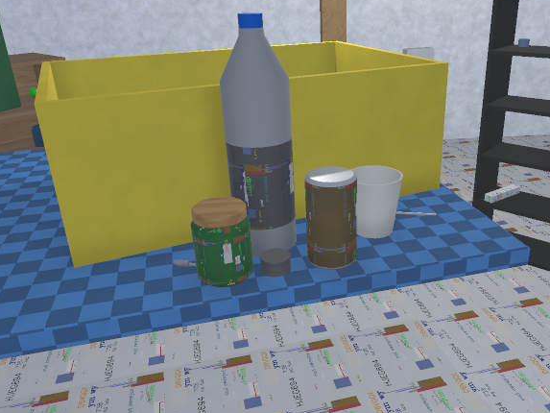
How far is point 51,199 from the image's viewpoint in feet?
3.12

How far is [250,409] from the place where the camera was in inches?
61.74

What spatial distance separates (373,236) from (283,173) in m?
0.17

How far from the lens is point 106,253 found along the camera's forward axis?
0.72 m

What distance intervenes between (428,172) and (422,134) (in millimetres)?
72

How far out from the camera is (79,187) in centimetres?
67.9

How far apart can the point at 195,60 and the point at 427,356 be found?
1244 millimetres

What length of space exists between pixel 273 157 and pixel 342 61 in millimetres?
555

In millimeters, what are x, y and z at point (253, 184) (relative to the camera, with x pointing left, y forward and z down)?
(27, 669, -28)

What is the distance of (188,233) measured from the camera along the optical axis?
75.5cm

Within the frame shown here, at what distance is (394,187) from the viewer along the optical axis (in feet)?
2.30

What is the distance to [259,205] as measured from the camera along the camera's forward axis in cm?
67.9

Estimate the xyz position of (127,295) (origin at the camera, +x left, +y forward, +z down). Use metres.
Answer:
(0.178, 0.643, 0.107)

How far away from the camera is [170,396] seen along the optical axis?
165.0 centimetres

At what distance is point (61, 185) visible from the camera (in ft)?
2.20

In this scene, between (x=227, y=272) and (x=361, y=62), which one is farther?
(x=361, y=62)

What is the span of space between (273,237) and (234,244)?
93mm

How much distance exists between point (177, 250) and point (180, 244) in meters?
0.02

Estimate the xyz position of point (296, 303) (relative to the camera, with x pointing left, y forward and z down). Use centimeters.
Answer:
(-2.7, 64.3, 12.2)
